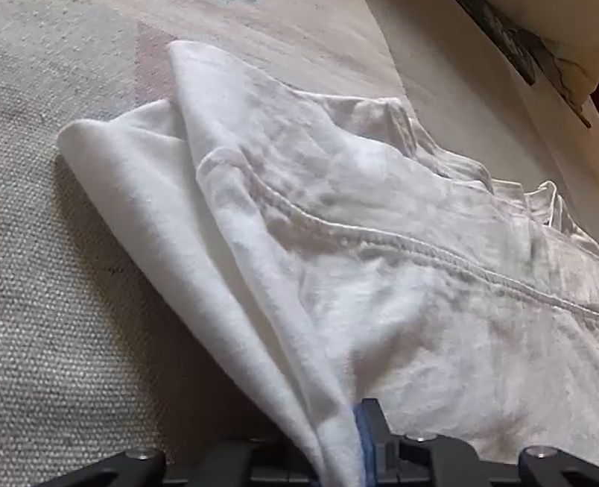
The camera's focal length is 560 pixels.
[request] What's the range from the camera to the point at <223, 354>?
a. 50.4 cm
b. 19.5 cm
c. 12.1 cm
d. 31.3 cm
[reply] c. 12.1 cm
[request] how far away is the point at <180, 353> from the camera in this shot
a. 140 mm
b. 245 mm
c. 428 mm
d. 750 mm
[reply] a. 140 mm
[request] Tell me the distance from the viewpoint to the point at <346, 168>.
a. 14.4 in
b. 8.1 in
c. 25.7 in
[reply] b. 8.1 in
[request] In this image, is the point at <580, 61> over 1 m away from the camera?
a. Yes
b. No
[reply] b. No
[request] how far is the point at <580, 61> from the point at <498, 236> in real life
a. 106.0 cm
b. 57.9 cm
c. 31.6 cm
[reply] b. 57.9 cm
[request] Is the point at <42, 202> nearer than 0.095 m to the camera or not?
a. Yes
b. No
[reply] b. No
